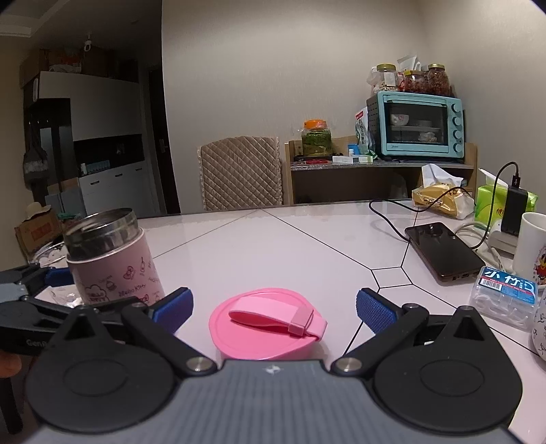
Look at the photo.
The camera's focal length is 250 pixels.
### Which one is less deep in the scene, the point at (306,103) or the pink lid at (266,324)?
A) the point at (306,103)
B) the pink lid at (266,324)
B) the pink lid at (266,324)

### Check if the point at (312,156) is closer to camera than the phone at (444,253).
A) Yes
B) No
B) No

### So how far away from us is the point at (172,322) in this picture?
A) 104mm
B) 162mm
A) 104mm

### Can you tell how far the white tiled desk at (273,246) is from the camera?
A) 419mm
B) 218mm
A) 419mm

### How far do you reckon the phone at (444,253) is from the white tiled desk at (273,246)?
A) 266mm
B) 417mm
A) 266mm

